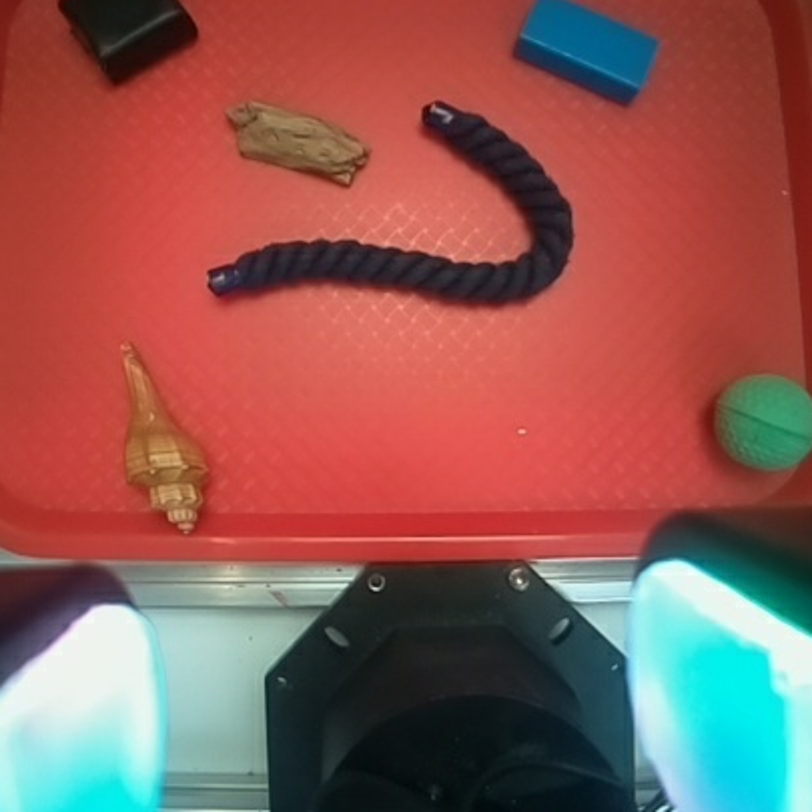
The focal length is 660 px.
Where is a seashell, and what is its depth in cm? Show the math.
Pixel: (161, 448)
Edges: (125, 459), (177, 425)
Size in pixels = √((177 - 125)² + (459 - 425)²) = 62 px
Actual size ≈ 2.6 cm
Depth = focal length · actual size / size in pixels = 660 · 2.6 / 62 = 27.7 cm
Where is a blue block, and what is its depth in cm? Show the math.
Pixel: (584, 45)
Edges: (527, 21), (647, 75)
Size in pixels = √((647 - 527)² + (75 - 21)²) = 132 px
Actual size ≈ 6.2 cm
Depth = focal length · actual size / size in pixels = 660 · 6.2 / 132 = 31.0 cm
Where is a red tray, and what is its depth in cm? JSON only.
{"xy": [371, 460], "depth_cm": 29.6}
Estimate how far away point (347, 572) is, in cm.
29.3
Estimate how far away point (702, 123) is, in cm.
31.4
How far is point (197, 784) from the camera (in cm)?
28.3
